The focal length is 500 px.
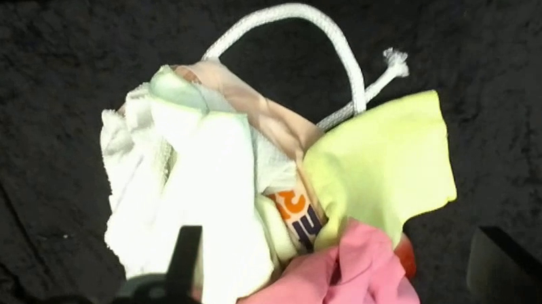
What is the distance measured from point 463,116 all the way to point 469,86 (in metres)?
0.035

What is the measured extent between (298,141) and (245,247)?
13.9 cm

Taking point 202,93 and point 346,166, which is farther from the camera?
point 346,166

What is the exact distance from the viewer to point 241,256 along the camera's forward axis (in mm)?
467

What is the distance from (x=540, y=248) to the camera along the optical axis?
66.3cm

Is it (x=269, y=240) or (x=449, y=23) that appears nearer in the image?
(x=269, y=240)

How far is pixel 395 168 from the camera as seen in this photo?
0.572 metres

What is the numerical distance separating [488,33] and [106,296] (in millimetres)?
550

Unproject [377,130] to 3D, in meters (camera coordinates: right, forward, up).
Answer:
(0.115, 0.547, 0.023)

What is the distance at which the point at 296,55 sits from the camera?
53.9 cm

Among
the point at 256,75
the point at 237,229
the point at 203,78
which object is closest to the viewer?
the point at 237,229

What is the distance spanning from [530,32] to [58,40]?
0.500 m

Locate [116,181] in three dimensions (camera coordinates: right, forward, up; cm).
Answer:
(-14.8, 46.9, -2.8)

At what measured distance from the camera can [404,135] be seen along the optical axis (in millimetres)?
553

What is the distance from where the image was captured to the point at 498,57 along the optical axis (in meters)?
0.563

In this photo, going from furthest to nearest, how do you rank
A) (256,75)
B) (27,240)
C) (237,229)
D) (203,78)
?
(27,240)
(256,75)
(203,78)
(237,229)

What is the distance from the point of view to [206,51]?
1.725 ft

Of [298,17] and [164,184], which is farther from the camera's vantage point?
[298,17]

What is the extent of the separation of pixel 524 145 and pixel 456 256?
0.161m

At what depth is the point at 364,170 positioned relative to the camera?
55.2 centimetres

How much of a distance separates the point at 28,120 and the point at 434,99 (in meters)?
0.446

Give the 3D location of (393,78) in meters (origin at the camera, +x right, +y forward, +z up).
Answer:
(0.133, 0.556, 0.080)

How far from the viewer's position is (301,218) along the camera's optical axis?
525 mm
